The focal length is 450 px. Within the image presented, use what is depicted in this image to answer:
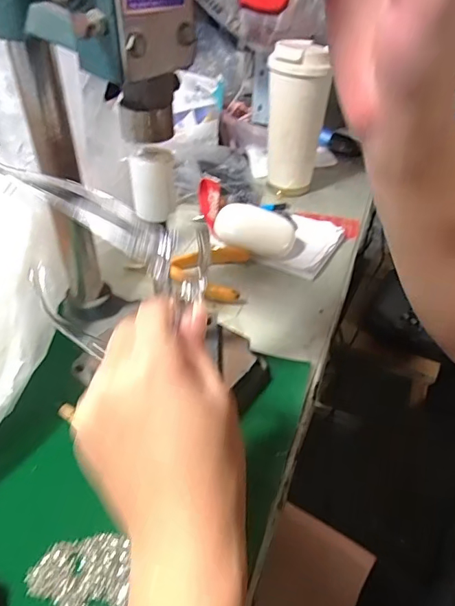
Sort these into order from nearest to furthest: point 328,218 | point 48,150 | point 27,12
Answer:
1. point 27,12
2. point 48,150
3. point 328,218

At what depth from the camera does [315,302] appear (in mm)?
497

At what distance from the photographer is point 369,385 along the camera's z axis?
3.258 feet

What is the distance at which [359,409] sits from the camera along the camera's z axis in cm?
106.7

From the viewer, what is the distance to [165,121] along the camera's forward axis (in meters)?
0.258

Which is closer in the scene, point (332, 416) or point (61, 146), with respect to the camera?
point (61, 146)

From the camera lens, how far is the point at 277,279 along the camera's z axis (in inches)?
21.02

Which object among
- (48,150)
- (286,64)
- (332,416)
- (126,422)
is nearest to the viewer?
(126,422)

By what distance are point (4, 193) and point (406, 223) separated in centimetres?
31.3

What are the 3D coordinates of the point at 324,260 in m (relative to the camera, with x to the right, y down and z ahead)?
(0.115, -0.050, 0.535)

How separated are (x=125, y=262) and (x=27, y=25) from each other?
28.2cm

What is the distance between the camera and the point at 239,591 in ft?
0.602

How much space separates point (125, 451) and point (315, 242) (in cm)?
42.1

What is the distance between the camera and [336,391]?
1.026m

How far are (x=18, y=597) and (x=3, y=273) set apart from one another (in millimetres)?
227

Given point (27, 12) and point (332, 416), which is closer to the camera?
point (27, 12)

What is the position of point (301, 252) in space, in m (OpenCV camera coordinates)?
(0.091, -0.062, 0.554)

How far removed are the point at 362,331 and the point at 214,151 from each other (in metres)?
0.482

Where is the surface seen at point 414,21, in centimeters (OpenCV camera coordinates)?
(8.2, -12.3, 19.8)

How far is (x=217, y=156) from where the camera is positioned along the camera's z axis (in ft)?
2.122

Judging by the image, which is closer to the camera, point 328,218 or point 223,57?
point 328,218

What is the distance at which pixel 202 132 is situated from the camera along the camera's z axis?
68.9 centimetres

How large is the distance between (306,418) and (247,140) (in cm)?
50.8
